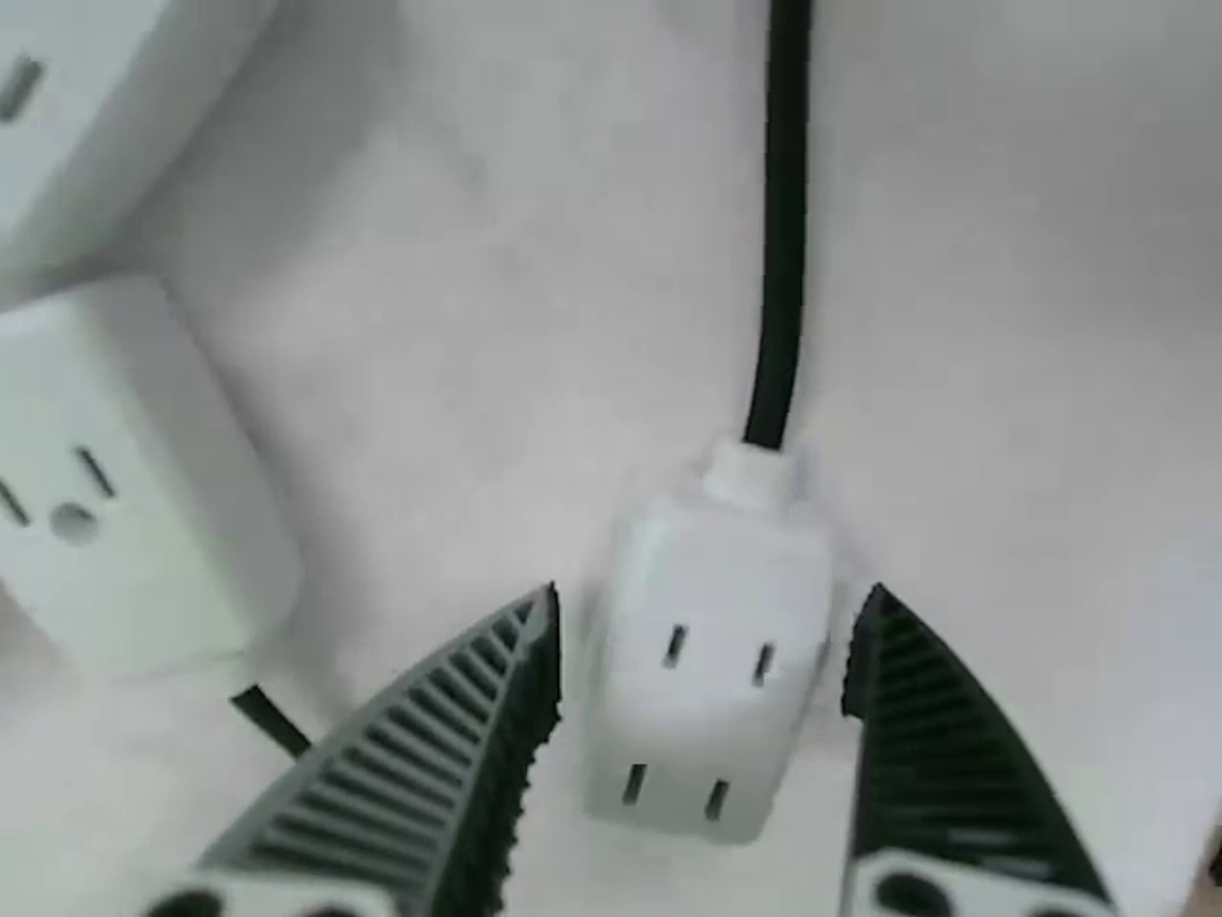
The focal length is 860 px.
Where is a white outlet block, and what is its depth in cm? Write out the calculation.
Location: (705, 677)
Edge pixels: (662, 829), (751, 444)
Size in pixels = sqrt((751 - 662)**2 + (829 - 444)**2) = 395 px
Real size ~ 6.0 cm
Distance from the camera = focal length * real size / size in pixels = 860 * 6.0 / 395 = 13.1 cm
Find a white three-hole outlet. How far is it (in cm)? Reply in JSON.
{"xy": [96, 505], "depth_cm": 11.6}
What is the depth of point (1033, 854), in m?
0.082
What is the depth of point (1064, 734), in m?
0.151
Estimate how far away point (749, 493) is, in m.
0.126
